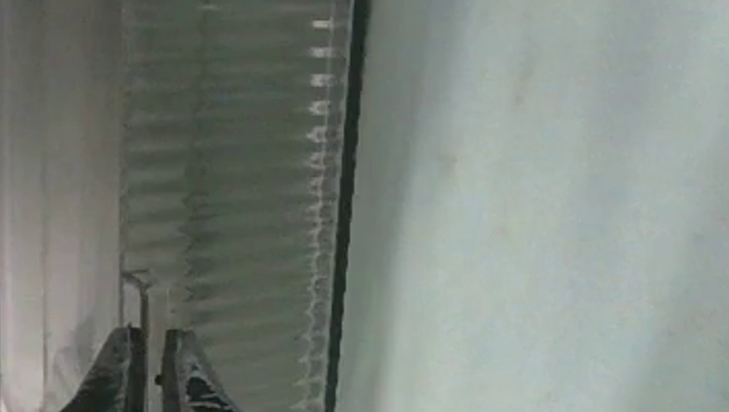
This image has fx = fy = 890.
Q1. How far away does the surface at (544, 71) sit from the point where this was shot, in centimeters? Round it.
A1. 21 centimeters

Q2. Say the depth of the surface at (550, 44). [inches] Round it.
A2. 8 inches

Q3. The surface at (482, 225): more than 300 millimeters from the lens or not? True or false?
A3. false

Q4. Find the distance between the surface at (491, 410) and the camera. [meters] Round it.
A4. 0.23 meters

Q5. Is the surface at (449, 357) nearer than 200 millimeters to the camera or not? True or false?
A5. false

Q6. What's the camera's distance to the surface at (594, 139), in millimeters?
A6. 204 millimeters

